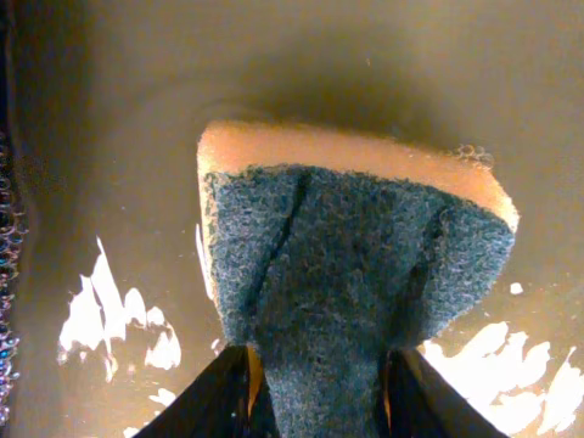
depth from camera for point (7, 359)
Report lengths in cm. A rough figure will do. about 10 cm
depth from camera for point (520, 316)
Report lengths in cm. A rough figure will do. about 9 cm
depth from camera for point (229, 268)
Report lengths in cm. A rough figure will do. about 8 cm
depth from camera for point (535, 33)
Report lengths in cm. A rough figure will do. about 7 cm
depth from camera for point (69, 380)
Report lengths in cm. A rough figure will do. about 11 cm
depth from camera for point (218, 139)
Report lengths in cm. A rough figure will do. about 8 cm
